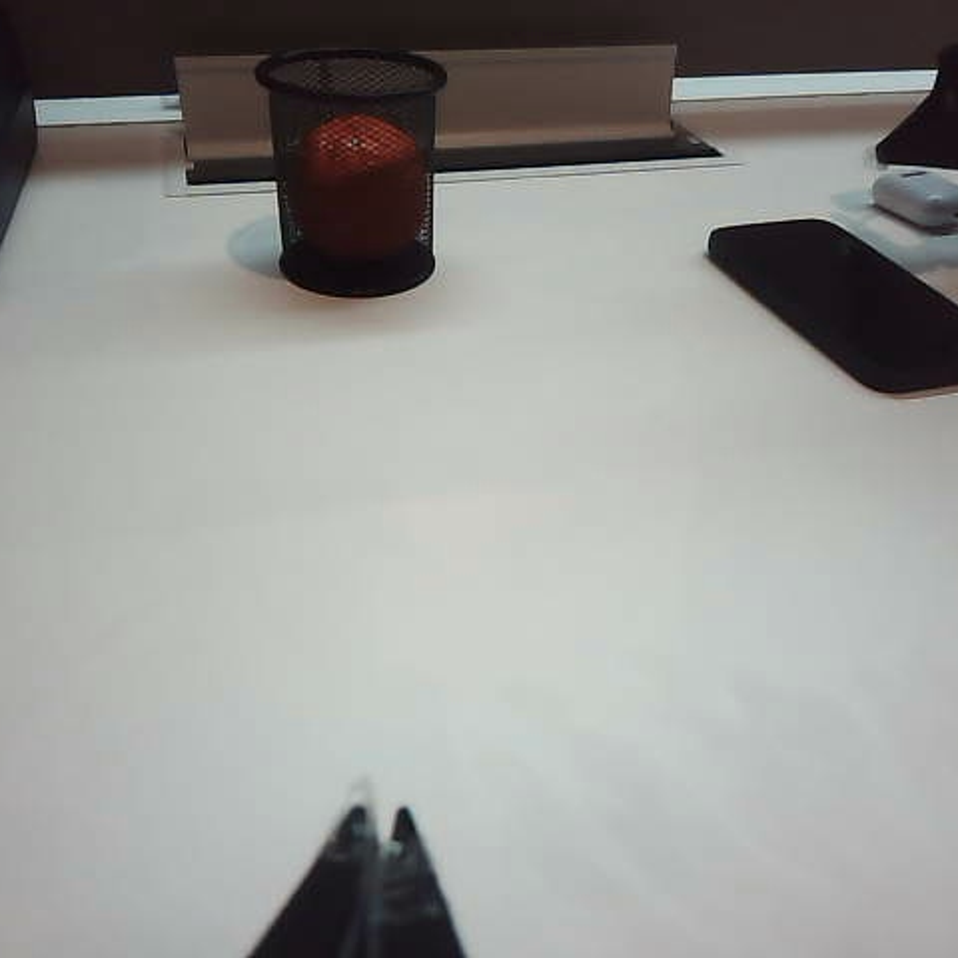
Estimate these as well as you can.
(1) How far does the TCP still need to travel forward to reach the level of the phone @ (893,330)? Roughly is fine.
Solution: Estimated 35 centimetres.
(2) teleop check: sideways distance from claw to the phone @ (893,330)? Roughly is fine.
Solution: It comes to 21 centimetres right.
